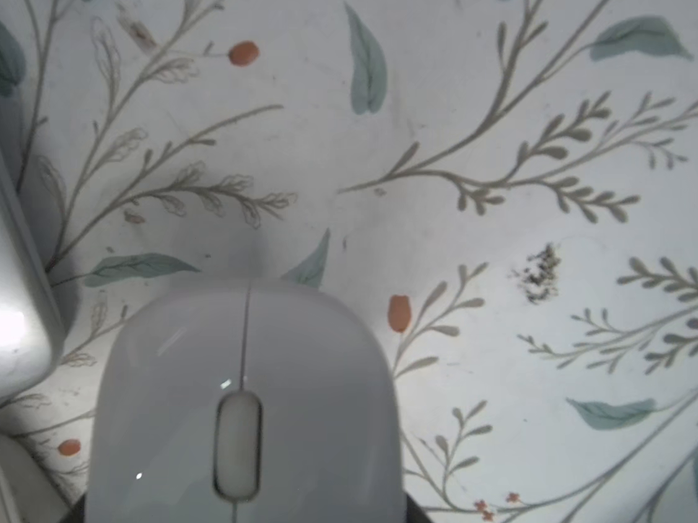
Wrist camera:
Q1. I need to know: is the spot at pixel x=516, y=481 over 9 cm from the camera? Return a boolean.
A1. True

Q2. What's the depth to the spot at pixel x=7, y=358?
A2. 0.096 m

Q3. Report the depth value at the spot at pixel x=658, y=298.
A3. 0.154 m

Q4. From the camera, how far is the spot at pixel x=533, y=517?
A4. 0.163 m

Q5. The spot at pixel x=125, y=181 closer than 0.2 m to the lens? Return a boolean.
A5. True

